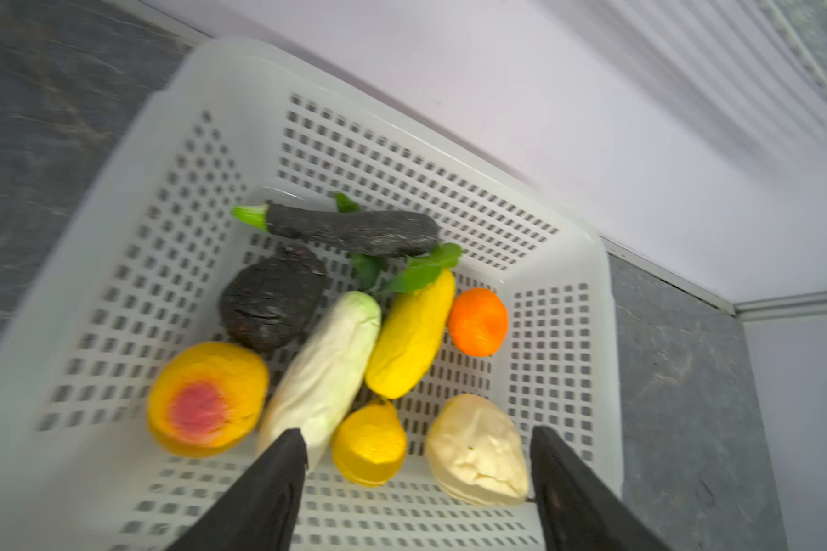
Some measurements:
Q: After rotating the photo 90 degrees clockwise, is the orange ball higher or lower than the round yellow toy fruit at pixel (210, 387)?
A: lower
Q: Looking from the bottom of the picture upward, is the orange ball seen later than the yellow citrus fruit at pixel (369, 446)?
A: yes
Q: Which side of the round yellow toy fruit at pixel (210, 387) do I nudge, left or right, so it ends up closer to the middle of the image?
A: left
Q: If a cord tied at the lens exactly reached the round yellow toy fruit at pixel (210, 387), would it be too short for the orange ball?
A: yes
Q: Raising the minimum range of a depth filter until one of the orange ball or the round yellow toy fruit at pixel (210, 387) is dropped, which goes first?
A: the round yellow toy fruit
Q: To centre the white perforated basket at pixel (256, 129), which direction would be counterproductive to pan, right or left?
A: right
